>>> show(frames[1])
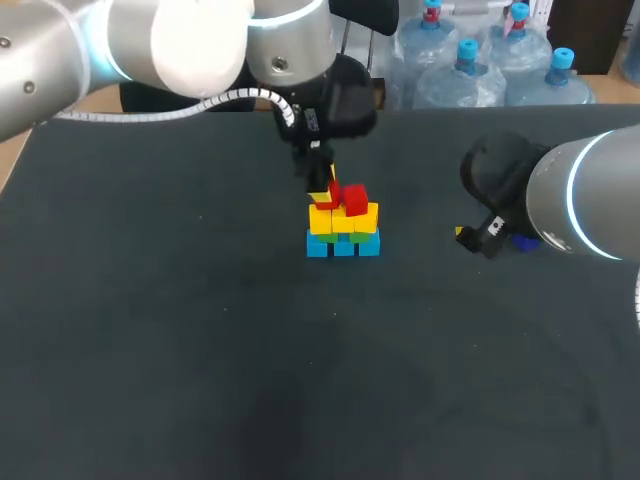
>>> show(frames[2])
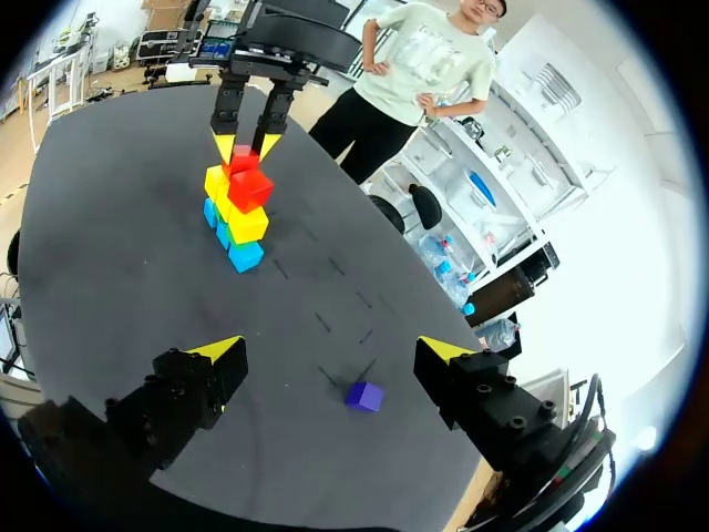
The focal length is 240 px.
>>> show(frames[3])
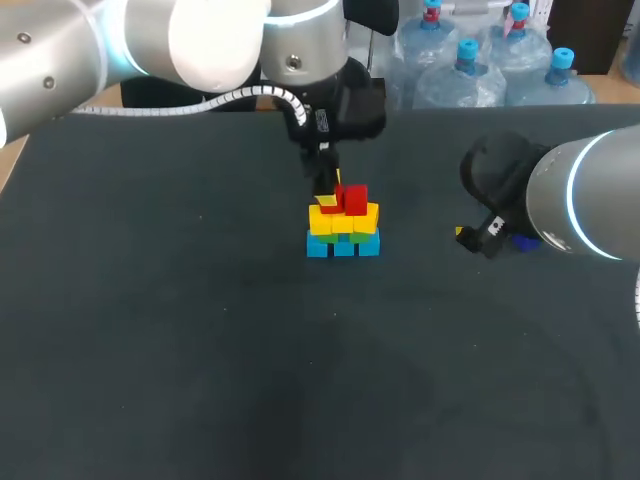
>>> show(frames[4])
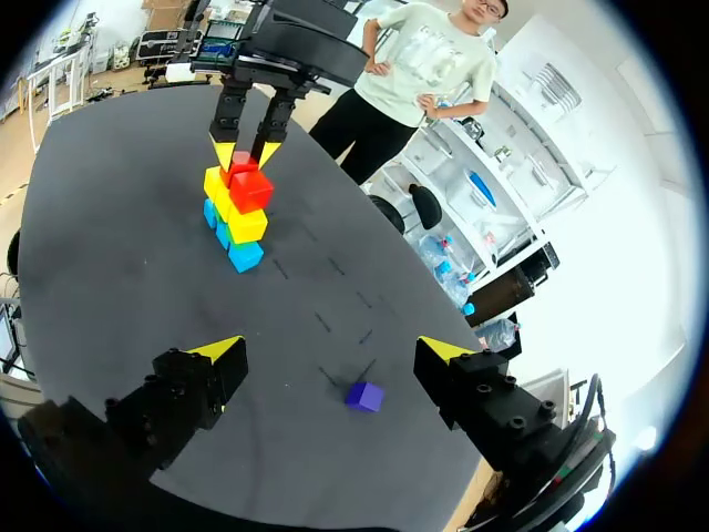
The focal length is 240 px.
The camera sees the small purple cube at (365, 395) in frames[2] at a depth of 24 cm.
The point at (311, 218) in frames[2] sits 39 cm from the camera.
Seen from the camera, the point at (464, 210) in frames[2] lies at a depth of 130 cm.
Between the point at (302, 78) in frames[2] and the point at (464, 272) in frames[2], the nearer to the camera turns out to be the point at (302, 78) in frames[2].
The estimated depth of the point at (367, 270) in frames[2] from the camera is 39 cm.
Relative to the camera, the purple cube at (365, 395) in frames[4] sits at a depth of 24 cm.
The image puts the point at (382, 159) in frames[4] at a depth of 96 cm.
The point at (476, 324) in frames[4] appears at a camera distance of 163 cm.
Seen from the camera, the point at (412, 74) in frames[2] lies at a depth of 64 cm.
